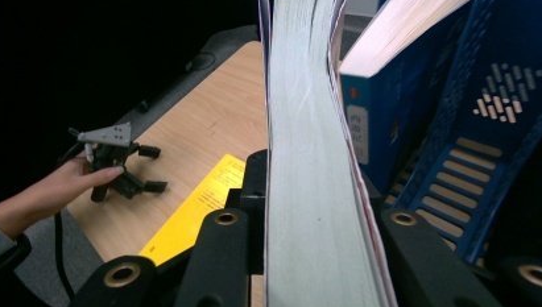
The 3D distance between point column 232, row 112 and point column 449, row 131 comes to forty centimetres.
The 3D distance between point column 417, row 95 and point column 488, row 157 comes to nineteen centimetres.
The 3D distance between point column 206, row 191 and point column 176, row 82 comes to one hundred fifty-six centimetres.
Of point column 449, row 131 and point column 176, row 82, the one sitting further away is point column 176, row 82.
